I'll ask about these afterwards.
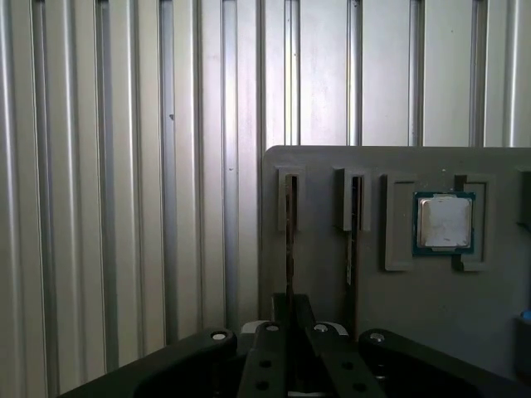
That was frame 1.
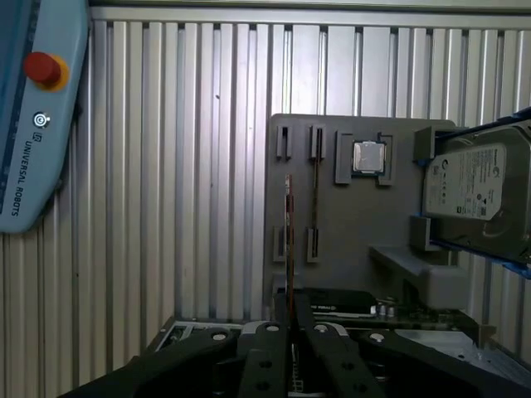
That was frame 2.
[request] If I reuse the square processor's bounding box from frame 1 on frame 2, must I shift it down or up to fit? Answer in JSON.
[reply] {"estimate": "up"}
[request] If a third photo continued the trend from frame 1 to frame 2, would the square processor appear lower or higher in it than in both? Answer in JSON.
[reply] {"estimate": "higher"}
